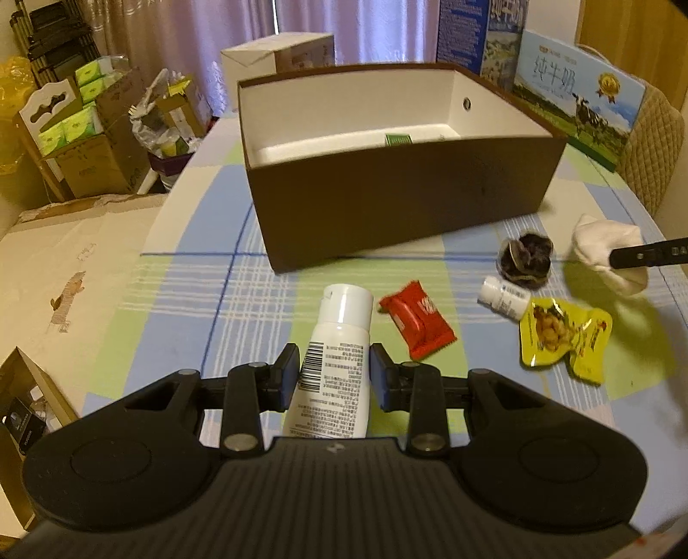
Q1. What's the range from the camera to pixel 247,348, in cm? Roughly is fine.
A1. 26 centimeters.

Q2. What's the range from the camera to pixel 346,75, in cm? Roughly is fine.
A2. 39 centimeters.

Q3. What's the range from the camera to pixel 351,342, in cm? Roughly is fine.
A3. 14 centimeters.

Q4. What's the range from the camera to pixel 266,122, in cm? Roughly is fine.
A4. 41 centimeters.

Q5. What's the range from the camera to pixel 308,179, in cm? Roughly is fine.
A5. 23 centimeters.

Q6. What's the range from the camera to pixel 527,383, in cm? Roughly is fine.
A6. 22 centimeters.

